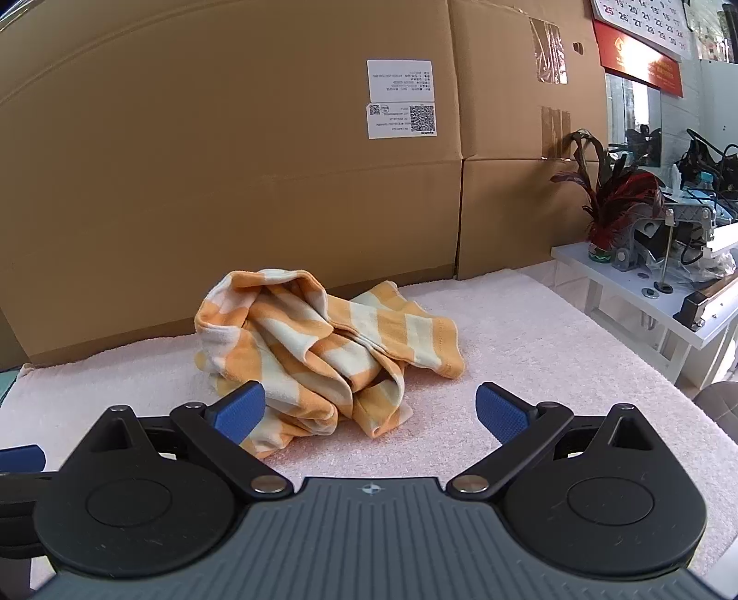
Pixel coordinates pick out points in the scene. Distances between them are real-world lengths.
Please give distance of point (455, 195) from point (405, 156).

0.081 m

In this image, is point (405, 156) over 0.5 m away from the camera? Yes or no?

no

Judge whether point (455, 195) lies more than 0.71 m away from the camera. Yes or no?

no

Based on this photo, what's the distance between point (622, 408) and point (490, 450)?

0.155 m

Point (341, 113) and point (490, 450): which one is nearer to the camera?

point (490, 450)

Which of point (601, 49) and point (622, 408) is the camera farther from?

point (601, 49)

Depth estimate for point (332, 189), please.

0.350 m

